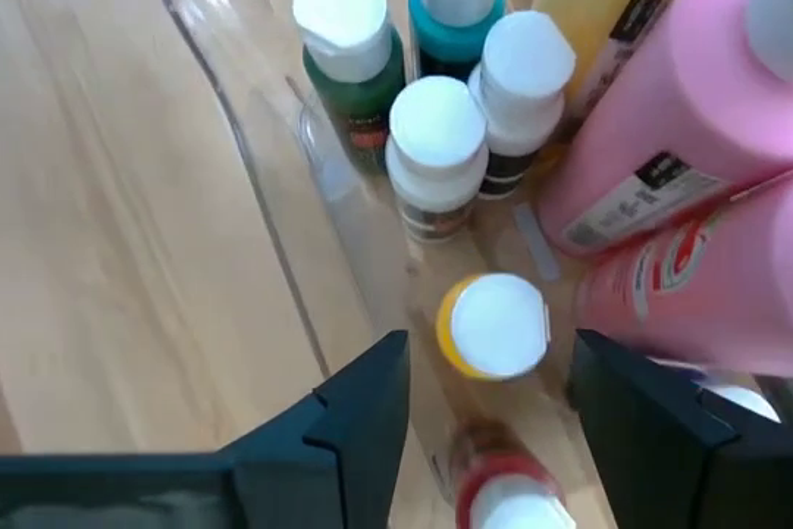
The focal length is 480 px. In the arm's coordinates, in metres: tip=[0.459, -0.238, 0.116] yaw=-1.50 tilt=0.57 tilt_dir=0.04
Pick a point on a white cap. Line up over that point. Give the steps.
White cap: at (491, 326)
Spot straight below the gripper: (493, 347)
Gap right in the picture ≈ -0.001 m
Gap up in the picture ≈ 0.005 m
Picture right, in the arm's axes = (cos(yaw), sin(yaw)) = (cos(-1.50), sin(-1.50)) = (0.071, -0.997)
Picture up, in the arm's axes = (-sin(yaw), cos(yaw)) = (0.997, 0.071)
Move = gap right · picture right + gap up · picture up = -0.001 · (0.071, -0.997) + 0.005 · (0.997, 0.071) = (0.005, 0.001) m
New position = tip + move = (0.459, -0.238) + (0.005, 0.001) = (0.464, -0.237) m
Distance to move = √(0.005² + 0.001²) = 0.005 m
Lined up already (within 0.02 m)? 0.005 < 0.02, so yes
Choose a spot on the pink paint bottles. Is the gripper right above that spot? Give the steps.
Pink paint bottles: at (723, 162)
Spot straight below the gripper: (493, 347)
Gap right in the picture ≈ 0.050 m
Gap up in the picture ≈ 0.040 m
Picture right, in the arm's axes = (cos(yaw), sin(yaw)) = (cos(-1.50), sin(-1.50)) = (0.071, -0.997)
Picture up, in the arm's axes = (-sin(yaw), cos(yaw)) = (0.997, 0.071)
Move = gap right · picture right + gap up · picture up = 0.050 · (0.071, -0.997) + 0.040 · (0.997, 0.071) = (0.043, -0.047) m
New position = tip + move = (0.459, -0.238) + (0.043, -0.047) = (0.502, -0.285) m
Distance to move = √(0.043² + (-0.047)²) = 0.064 m
Lined up (within 0.02 m)? 0.064 ≥ 0.02, so no
